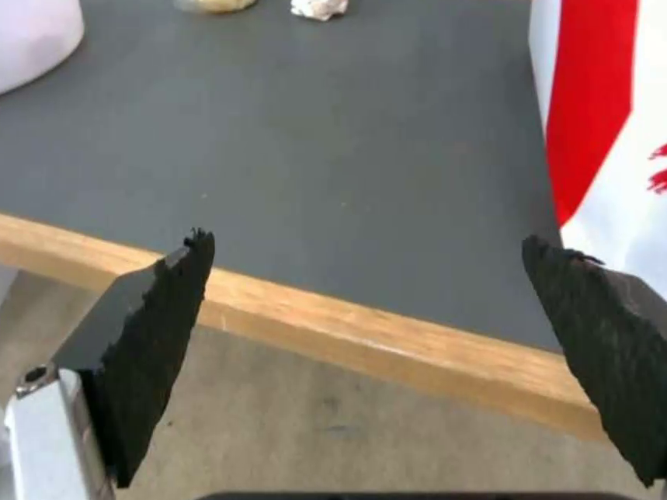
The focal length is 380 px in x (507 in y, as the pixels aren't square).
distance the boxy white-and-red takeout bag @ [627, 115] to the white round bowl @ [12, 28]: 18.2 inches
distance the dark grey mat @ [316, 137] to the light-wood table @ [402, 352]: 6.5 inches
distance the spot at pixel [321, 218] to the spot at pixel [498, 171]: 5.3 inches
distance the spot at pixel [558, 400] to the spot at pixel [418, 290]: 3.2 inches
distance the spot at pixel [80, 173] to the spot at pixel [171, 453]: 28.3 inches
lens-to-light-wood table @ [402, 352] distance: 7.8 inches
